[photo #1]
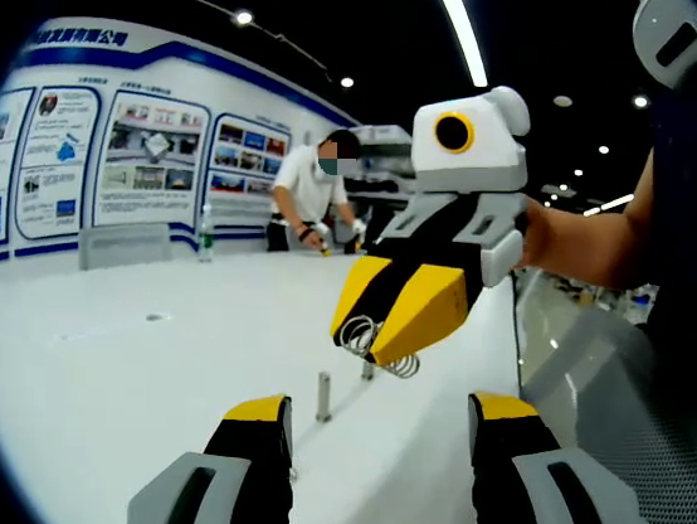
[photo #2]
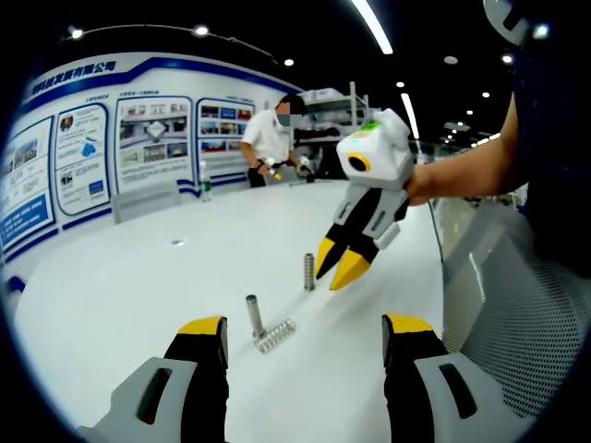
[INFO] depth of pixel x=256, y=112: 2.55m
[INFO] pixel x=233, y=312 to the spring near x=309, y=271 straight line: 0.12m
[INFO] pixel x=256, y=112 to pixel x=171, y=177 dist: 1.59m
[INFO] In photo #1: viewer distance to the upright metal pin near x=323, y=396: 0.24m
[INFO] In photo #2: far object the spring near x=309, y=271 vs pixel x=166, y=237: pixel x=166, y=237
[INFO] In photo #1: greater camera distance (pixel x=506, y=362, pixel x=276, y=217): pixel x=276, y=217
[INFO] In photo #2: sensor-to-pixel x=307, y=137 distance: 2.35m
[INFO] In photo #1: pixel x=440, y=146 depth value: 0.15m
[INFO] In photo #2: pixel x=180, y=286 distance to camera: 0.28m
